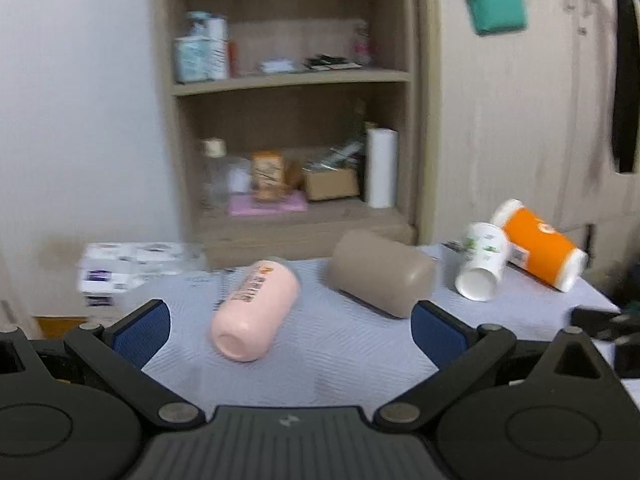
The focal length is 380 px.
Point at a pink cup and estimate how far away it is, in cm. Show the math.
Pixel: (254, 310)
Opposite edges: (226, 295), (281, 325)
Apparent size = √((281 − 226)² + (325 − 295)²) = 63 px
Real size ≈ 6.2 cm
Depth = focal length × real size ÷ apparent size = 380 × 6.2 ÷ 63 = 37.4 cm
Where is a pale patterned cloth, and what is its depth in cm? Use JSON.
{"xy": [333, 353], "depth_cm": 35.2}
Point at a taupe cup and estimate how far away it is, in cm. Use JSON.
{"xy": [378, 278], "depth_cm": 37.9}
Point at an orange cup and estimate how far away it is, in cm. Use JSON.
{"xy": [540, 247], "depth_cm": 40.7}
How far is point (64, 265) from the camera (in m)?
1.182
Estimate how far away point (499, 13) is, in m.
0.548
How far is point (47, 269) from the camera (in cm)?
118.1
